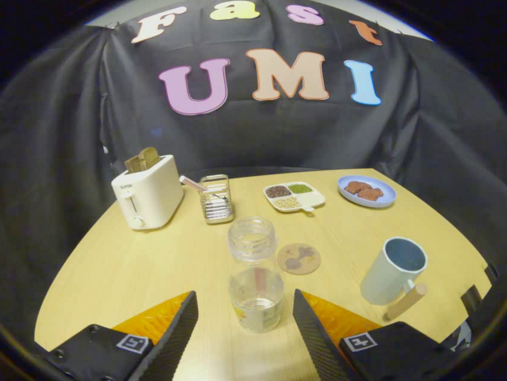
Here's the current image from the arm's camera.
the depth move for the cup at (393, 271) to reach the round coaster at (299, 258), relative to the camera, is farther
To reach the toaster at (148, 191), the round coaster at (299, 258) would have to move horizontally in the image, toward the left.
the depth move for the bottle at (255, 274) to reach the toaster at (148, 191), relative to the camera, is farther
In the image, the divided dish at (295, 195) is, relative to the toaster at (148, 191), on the right.
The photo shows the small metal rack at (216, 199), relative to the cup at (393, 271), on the left.
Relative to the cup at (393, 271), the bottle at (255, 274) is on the left in the image.
